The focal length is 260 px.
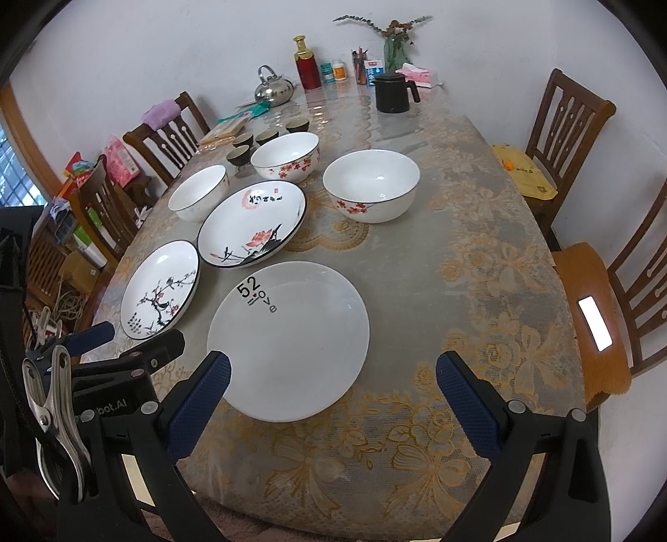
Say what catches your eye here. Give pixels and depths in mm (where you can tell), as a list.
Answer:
- tablecloth (480, 292): 260 mm
- lit phone (595, 318)

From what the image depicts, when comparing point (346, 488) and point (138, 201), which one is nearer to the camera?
point (346, 488)

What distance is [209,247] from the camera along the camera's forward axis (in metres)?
0.356

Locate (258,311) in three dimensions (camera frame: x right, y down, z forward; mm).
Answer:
(-90, 36, 290)

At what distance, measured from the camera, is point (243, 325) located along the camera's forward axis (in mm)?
281

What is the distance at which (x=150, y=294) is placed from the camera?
34.5 centimetres

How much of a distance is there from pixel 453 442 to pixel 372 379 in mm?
104

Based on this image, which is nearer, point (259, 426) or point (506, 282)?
point (259, 426)

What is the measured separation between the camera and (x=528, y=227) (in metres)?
0.293

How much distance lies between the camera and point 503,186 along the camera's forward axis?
348 millimetres

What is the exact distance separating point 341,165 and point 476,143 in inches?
13.16

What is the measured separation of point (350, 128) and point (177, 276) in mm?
496

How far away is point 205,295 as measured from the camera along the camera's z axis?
33.0 centimetres

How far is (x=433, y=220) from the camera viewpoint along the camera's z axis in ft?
1.081

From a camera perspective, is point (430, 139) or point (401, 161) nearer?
point (401, 161)

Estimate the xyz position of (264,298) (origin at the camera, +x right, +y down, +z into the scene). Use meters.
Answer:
(-0.084, 0.021, 0.297)

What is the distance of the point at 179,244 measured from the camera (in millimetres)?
363

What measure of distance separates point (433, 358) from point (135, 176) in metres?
2.055
